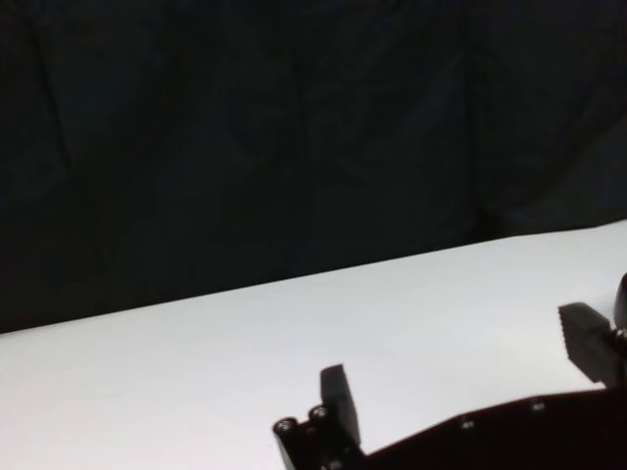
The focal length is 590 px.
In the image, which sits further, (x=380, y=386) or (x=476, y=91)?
(x=476, y=91)

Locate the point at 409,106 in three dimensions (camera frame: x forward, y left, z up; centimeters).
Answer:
(55.1, -8.4, 13.1)

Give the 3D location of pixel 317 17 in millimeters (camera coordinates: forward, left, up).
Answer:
(501, 2, 193)

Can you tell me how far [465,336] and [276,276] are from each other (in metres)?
0.225

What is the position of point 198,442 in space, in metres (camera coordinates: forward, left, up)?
(0.349, 0.072, -0.115)

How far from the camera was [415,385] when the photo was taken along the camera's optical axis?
36.7cm

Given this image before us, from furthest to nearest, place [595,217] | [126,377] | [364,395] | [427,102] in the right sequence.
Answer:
[595,217] → [427,102] → [126,377] → [364,395]

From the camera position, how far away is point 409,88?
545mm

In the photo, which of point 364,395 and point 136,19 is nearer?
point 364,395

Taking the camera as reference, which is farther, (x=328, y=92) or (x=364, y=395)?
(x=328, y=92)

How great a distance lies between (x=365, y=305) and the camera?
49.6 centimetres

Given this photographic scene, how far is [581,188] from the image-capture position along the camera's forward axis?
58.9cm

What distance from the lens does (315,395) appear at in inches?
14.77

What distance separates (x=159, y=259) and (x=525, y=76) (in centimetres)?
38.5

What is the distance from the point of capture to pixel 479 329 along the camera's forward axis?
1.387 ft

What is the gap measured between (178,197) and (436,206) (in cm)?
25.3

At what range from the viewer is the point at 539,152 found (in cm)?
58.2

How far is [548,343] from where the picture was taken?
0.388 m

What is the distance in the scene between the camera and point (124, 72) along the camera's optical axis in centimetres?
49.5

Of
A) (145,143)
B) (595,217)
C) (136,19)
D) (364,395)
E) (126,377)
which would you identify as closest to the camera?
(364,395)

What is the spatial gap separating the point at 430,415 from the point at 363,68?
1.048 ft

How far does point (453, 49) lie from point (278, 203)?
21.6cm

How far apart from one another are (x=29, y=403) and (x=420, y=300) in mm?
307
